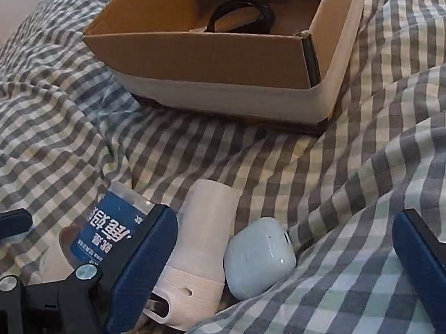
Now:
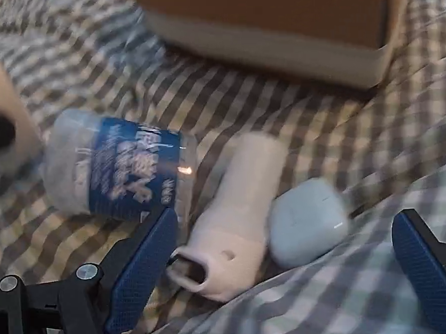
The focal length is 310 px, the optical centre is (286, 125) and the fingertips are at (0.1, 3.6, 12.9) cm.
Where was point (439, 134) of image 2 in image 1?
[375, 165]
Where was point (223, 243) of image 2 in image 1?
[183, 281]
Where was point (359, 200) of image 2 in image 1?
[306, 234]
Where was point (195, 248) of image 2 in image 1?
[160, 285]
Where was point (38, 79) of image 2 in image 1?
[26, 140]
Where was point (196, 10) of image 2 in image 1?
[152, 68]
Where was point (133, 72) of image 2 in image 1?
[109, 127]
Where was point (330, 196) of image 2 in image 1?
[277, 234]
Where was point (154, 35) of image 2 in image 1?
[126, 91]
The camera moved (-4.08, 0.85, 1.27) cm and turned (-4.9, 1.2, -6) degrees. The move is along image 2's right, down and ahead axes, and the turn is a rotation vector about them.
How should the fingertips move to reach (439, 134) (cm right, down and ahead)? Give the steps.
Match in image 1: (375, 165)
Lens distortion: too large to triangulate
Depth by eye ≈ 16.2 cm
Right of the camera ≈ 8.7 cm
Down from the camera ≈ 0.5 cm
Offset = (right, down, depth) - fingertips = (8.7, 0.5, 16.2) - (0.1, 3.6, 12.9) = (8.6, -3.1, 3.3) cm
If I closed now, would that point be between the fingertips? no
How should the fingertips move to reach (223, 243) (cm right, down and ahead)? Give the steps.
Match in image 1: (183, 281)
Lens distortion: too large to triangulate
Depth by eye ≈ 14.8 cm
Right of the camera ≈ -3.2 cm
Down from the camera ≈ 6.0 cm
Offset = (right, down, depth) - fingertips = (-3.2, 6.0, 14.8) - (0.1, 3.6, 12.9) = (-3.3, 2.4, 1.9) cm
If I closed now, would that point be between the fingertips? no
